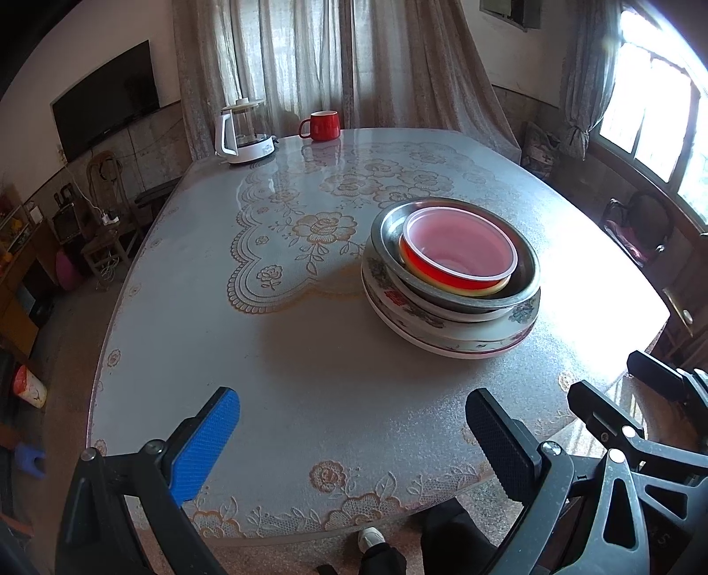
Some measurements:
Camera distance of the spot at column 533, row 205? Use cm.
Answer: Its depth is about 45.6 centimeters.
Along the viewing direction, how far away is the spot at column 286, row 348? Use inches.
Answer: 10.0 inches.
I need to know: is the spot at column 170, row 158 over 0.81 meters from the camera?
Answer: Yes.
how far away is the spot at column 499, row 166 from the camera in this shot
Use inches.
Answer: Estimated at 23.4 inches.
